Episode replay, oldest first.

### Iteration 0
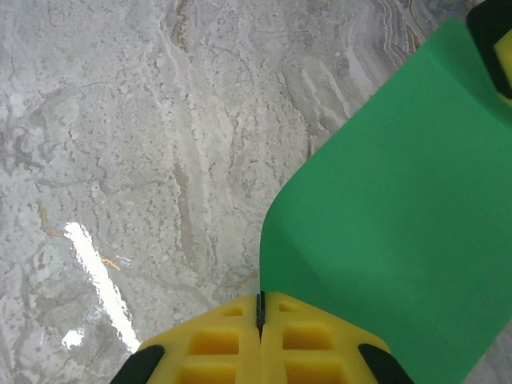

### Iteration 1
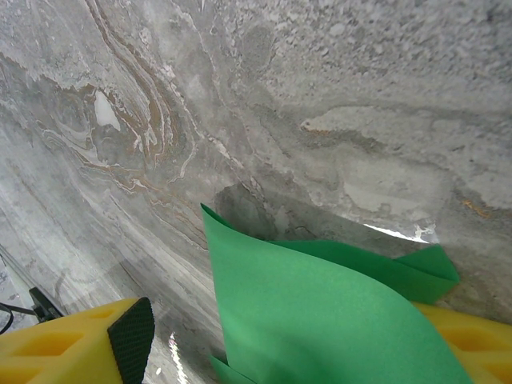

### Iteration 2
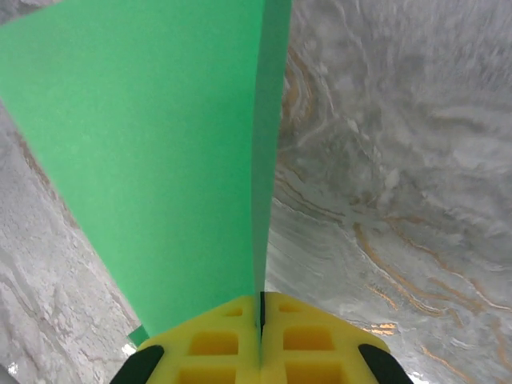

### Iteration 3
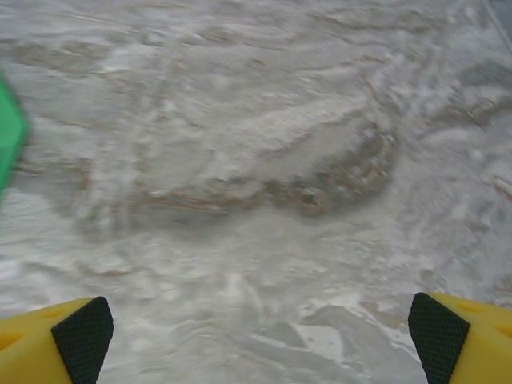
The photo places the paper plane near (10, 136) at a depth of 10.3 inches.
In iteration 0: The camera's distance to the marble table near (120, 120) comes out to 5.6 inches.
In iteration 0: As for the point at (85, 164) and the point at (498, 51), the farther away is the point at (85, 164).
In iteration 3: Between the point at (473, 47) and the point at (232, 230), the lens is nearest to the point at (232, 230).
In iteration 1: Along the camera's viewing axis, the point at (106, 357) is 2.7 inches out.
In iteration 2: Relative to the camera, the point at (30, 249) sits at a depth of 10.9 inches.
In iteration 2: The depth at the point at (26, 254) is 11.1 inches.
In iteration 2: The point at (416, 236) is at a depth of 5.6 inches.
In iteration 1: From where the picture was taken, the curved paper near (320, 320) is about 4.1 inches away.
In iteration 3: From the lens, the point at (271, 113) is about 10.6 inches away.
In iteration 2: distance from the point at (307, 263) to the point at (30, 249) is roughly 10.1 inches
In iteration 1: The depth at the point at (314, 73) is 3.0 inches.
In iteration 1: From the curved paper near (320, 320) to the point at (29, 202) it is 12.9 inches.
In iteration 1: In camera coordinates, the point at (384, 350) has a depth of 3.3 inches.
